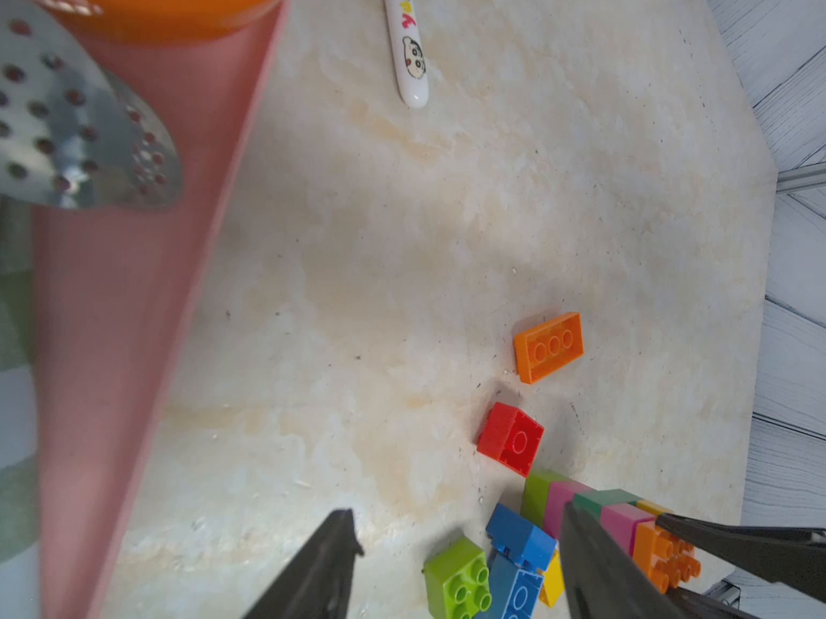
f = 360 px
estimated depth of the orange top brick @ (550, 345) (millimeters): 258
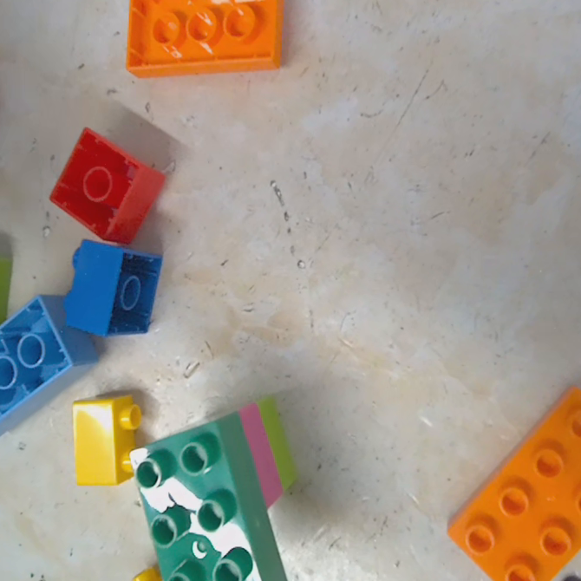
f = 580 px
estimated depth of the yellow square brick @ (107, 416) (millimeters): 231
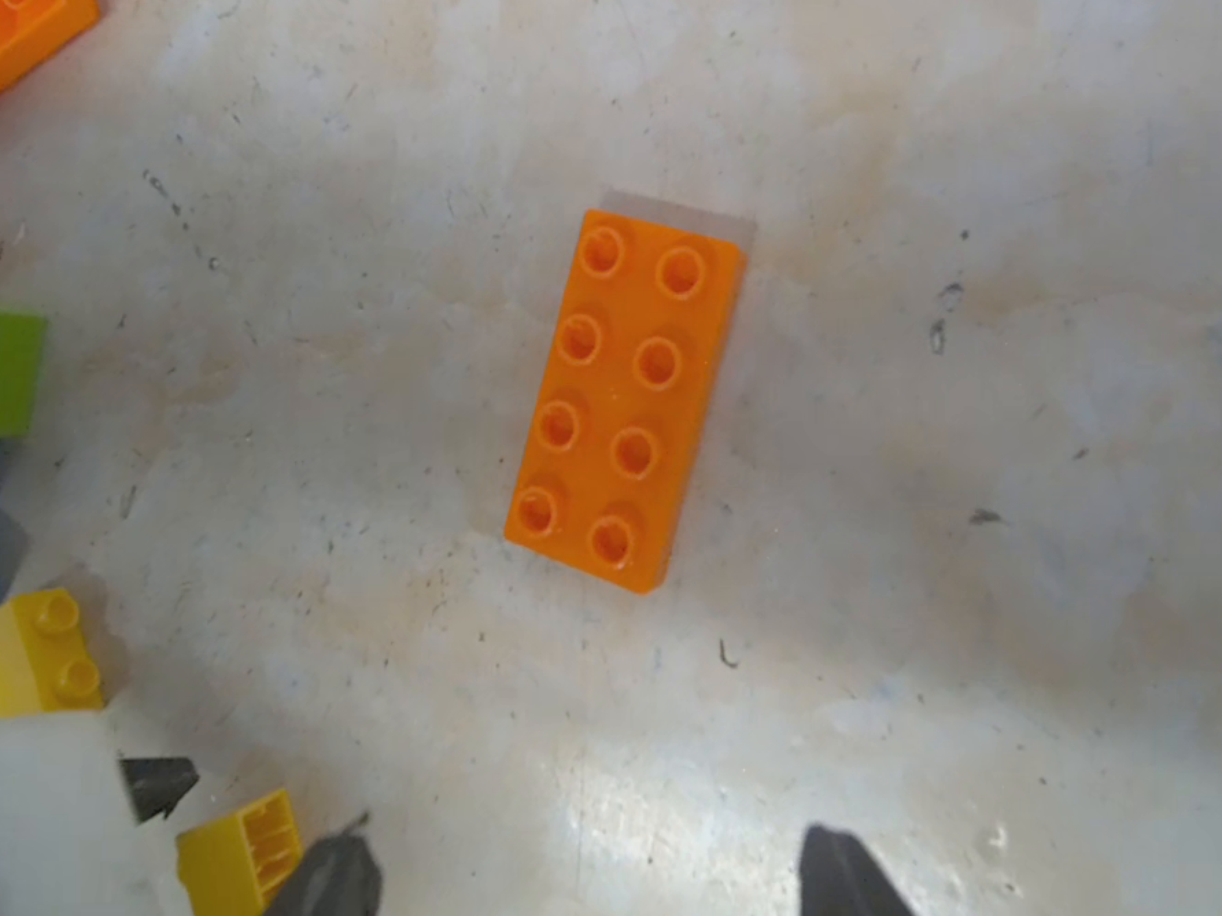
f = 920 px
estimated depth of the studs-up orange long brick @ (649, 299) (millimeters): 172
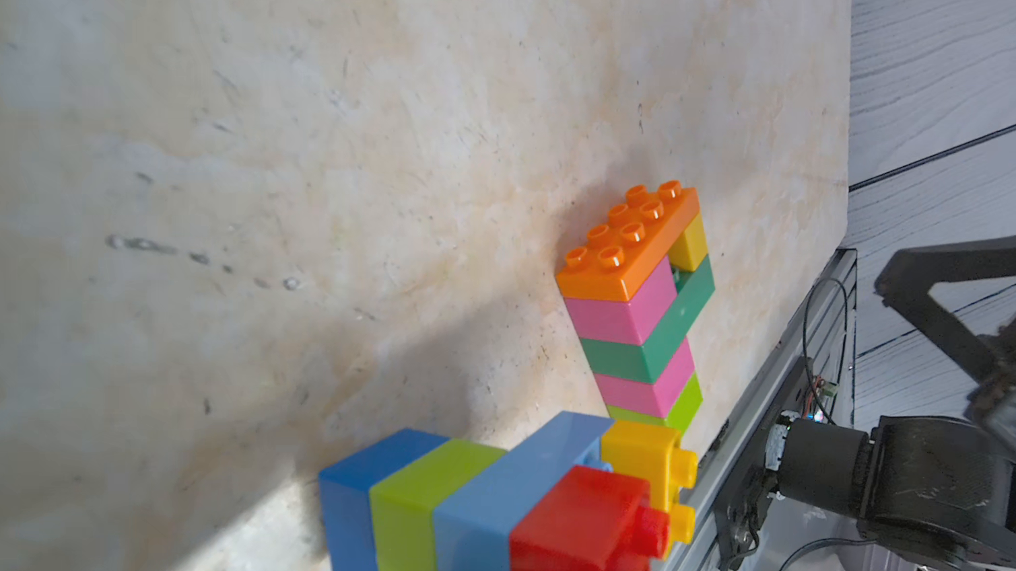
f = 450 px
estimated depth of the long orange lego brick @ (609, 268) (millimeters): 158
